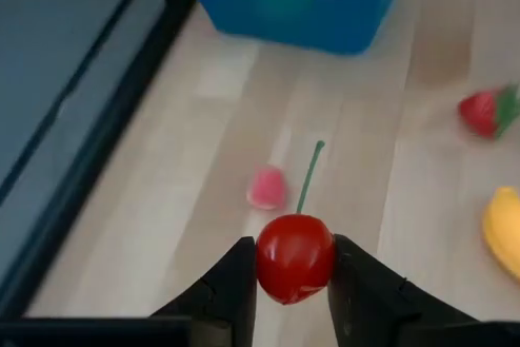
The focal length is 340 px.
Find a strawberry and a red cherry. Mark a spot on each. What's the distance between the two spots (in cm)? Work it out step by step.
Strawberry: at (494, 107), depth ≈ 23.2 cm
Red cherry: at (295, 242), depth ≈ 9.1 cm
Offset across the image ≈ 16.7 cm
Depth offset = 23.2 - 9.1 = 14.1 cm
Distance = √(offset across the image² + depth offset²) = √(16.7² + 14.1²) = 21.9 cm
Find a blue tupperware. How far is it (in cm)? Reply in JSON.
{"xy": [333, 25], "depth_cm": 28.9}
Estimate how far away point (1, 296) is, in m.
0.248
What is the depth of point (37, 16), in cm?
196.2
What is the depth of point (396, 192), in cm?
24.6
